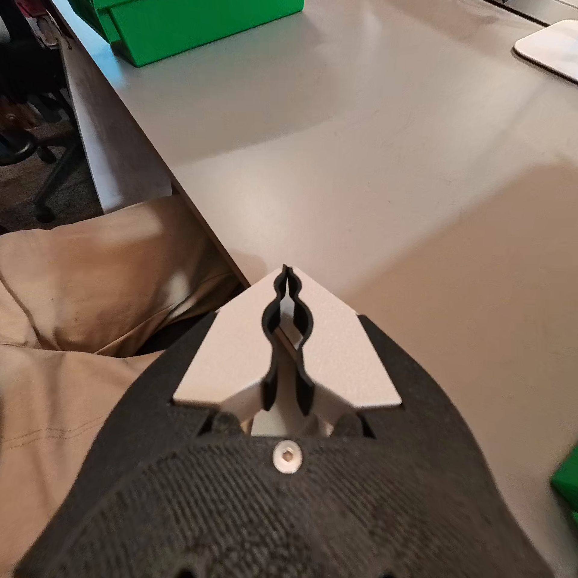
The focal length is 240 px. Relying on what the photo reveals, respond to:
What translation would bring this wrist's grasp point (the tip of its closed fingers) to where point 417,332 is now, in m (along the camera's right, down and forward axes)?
(0.085, 0.044, 0.008)

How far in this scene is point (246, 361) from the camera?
0.075m

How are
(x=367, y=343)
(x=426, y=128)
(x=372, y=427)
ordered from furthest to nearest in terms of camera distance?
(x=426, y=128) → (x=367, y=343) → (x=372, y=427)

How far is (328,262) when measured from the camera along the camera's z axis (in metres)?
0.182

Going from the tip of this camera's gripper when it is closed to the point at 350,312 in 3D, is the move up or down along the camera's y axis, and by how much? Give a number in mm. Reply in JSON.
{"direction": "down", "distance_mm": 24}

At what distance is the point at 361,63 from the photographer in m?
0.303

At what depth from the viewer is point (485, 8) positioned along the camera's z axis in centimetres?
38.2

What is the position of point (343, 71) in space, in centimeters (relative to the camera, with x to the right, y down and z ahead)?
(6.7, -26.4, 29.4)

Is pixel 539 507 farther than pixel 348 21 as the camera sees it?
No

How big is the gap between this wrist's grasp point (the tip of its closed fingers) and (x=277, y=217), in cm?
6.4

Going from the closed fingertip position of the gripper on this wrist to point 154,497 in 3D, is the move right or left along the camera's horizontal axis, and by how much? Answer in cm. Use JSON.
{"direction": "left", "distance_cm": 2.4}

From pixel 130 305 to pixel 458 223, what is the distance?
0.373 metres

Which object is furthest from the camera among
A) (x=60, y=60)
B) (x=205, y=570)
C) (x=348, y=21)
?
(x=60, y=60)

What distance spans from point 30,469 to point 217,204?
23.8cm

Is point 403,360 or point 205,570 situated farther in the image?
point 403,360

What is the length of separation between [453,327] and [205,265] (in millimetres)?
331

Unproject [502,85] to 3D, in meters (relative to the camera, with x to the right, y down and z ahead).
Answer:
(0.256, -0.244, 0.290)

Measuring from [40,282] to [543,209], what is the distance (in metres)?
0.498

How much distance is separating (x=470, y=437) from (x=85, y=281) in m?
0.368

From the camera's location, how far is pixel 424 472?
0.048 metres

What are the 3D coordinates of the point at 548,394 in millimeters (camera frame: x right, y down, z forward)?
(156, 64, 147)

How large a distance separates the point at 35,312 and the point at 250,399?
31.4 cm

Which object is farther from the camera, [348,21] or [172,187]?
[172,187]

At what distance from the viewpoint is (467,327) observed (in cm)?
16.3

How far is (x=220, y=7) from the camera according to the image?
0.934 feet

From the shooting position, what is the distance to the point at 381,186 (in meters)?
0.216

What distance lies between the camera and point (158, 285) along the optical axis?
33.7 cm
